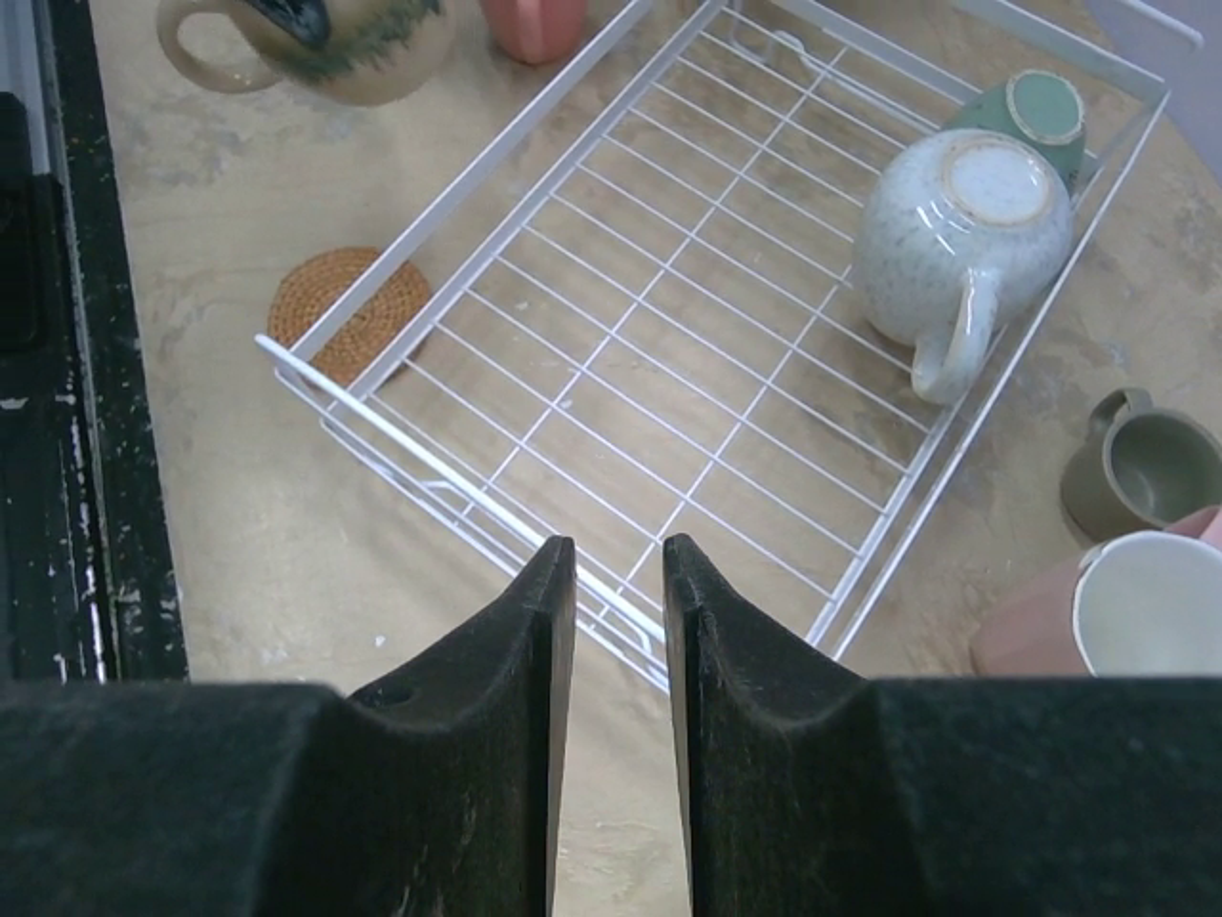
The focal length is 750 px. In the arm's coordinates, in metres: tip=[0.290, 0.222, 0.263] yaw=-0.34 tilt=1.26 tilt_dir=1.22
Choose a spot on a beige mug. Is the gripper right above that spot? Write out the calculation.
Beige mug: pixel (363, 52)
Spot straight below the gripper: (614, 675)
Offset right in the image ≈ -0.109 m
Offset up in the image ≈ 0.245 m
Image right, in the arm's axes = (cos(yaw), sin(yaw)) = (cos(-0.34), sin(-0.34)) = (0.943, -0.333)
Image up, in the arm's axes = (-sin(yaw), cos(yaw)) = (0.333, 0.943)
Move = offset right · image right + offset up · image up = -0.109 · (0.943, -0.333) + 0.245 · (0.333, 0.943) = (-0.021, 0.267) m
New position = tip + move = (0.290, 0.222) + (-0.021, 0.267) = (0.269, 0.489) m
Distance to move = √((-0.021)² + 0.267²) = 0.268 m
Lined up (within 0.02 m)? 0.268 ≥ 0.02, so no
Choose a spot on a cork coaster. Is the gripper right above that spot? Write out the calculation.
Cork coaster: pixel (316, 281)
Spot straight below the gripper: (614, 675)
Offset right in the image ≈ -0.183 m
Offset up in the image ≈ 0.233 m
Image right, in the arm's axes = (cos(yaw), sin(yaw)) = (cos(-0.34), sin(-0.34)) = (0.943, -0.333)
Image up, in the arm's axes = (-sin(yaw), cos(yaw)) = (0.333, 0.943)
Move = offset right · image right + offset up · image up = -0.183 · (0.943, -0.333) + 0.233 · (0.333, 0.943) = (-0.095, 0.281) m
New position = tip + move = (0.290, 0.222) + (-0.095, 0.281) = (0.195, 0.503) m
Distance to move = √((-0.095)² + 0.281²) = 0.297 m
Lined up (within 0.02 m)? 0.297 ≥ 0.02, so no
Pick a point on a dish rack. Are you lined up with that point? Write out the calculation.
Dish rack: pixel (646, 363)
Spot straight below the gripper: (614, 675)
Offset right in the image ≈ 0.020 m
Offset up in the image ≈ 0.179 m
Image right, in the arm's axes = (cos(yaw), sin(yaw)) = (cos(-0.34), sin(-0.34)) = (0.943, -0.333)
Image up, in the arm's axes = (-sin(yaw), cos(yaw)) = (0.333, 0.943)
Move = offset right · image right + offset up · image up = 0.020 · (0.943, -0.333) + 0.179 · (0.333, 0.943) = (0.078, 0.162) m
New position = tip + move = (0.290, 0.222) + (0.078, 0.162) = (0.368, 0.384) m
Distance to move = √(0.078² + 0.162²) = 0.180 m
Lined up (within 0.02 m)? 0.180 ≥ 0.02, so no
